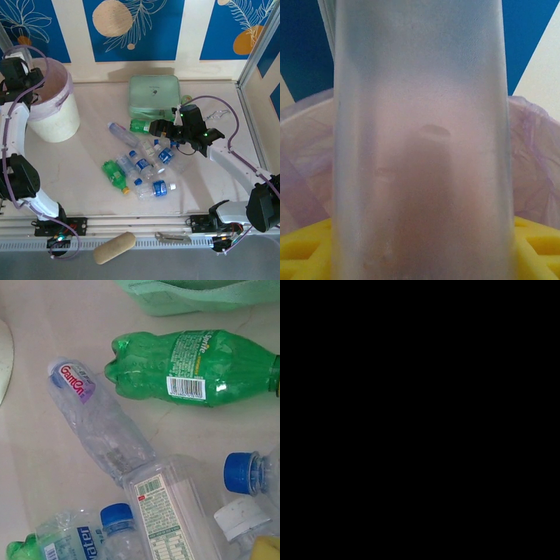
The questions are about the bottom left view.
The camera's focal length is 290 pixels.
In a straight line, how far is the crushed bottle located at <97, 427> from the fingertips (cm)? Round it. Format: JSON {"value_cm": 19}
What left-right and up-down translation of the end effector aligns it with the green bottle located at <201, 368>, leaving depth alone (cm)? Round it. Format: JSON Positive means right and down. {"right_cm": 7, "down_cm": -3}
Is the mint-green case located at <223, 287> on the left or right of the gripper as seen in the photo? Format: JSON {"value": "right"}
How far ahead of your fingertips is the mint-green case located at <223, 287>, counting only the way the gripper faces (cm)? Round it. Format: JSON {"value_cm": 17}
